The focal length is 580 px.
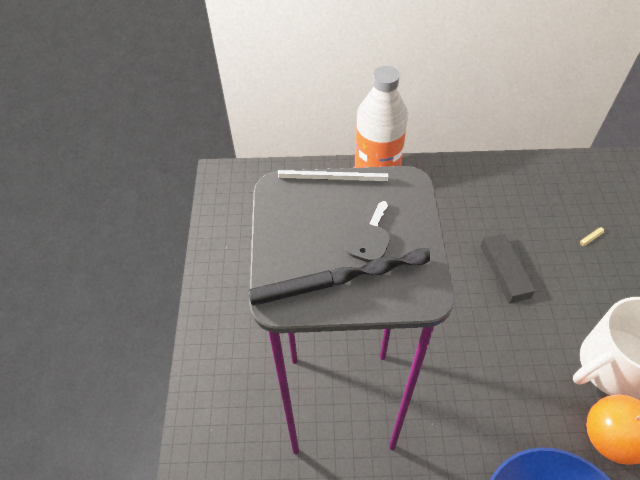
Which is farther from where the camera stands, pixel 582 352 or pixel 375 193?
pixel 582 352

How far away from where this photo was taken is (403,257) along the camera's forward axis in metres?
0.363

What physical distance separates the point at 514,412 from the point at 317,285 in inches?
15.10

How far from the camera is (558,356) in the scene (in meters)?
0.664

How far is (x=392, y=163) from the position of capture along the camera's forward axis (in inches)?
29.15

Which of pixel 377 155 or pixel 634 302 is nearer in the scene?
pixel 634 302

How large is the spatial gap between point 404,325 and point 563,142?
3.651 feet

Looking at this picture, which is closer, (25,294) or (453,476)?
(453,476)

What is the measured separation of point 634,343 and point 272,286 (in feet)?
1.682

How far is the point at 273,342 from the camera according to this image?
15.04 inches

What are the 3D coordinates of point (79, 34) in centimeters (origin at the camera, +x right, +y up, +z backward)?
(-95.8, 81.8, -230.2)

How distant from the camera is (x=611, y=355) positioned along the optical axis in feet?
1.943

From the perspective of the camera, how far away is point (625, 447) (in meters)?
0.556

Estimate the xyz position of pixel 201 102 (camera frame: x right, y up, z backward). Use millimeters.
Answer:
(-423, 490, -2061)

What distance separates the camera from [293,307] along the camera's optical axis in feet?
1.156

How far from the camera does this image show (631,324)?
0.660 m

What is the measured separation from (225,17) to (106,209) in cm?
95.7
